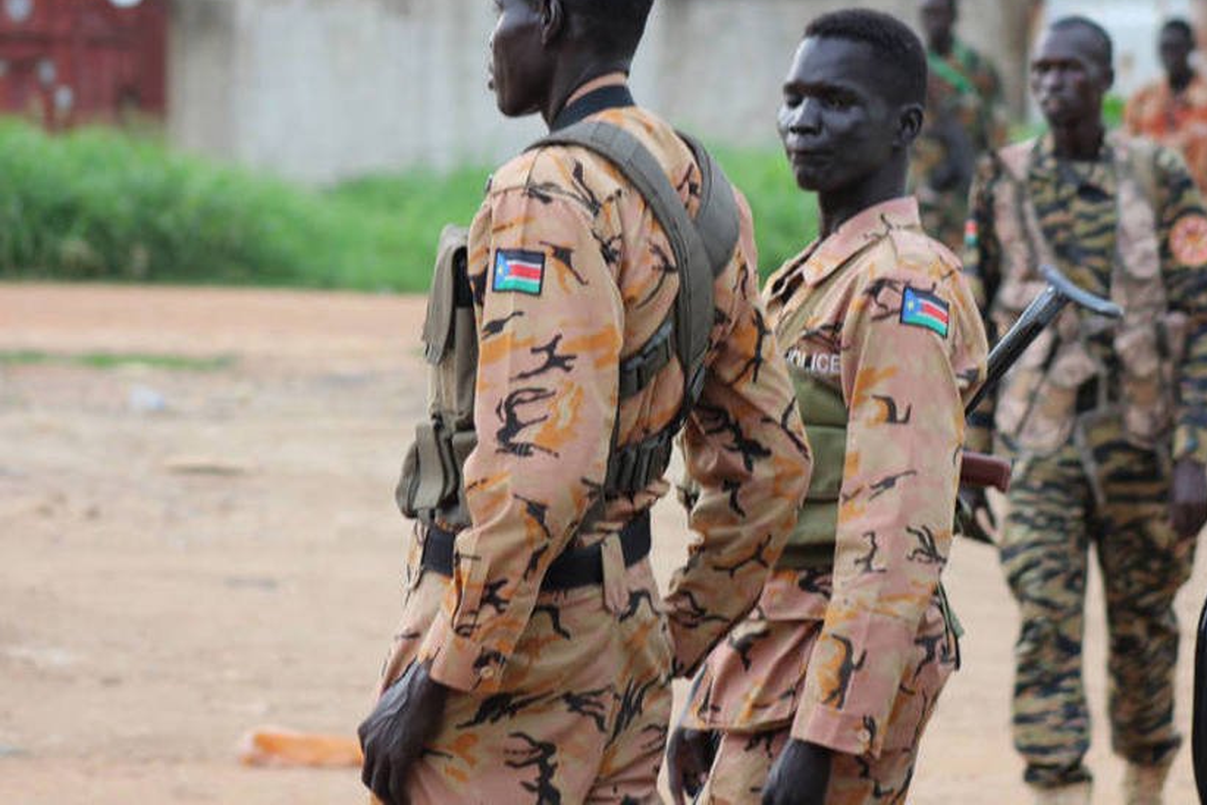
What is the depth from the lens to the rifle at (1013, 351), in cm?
801.6
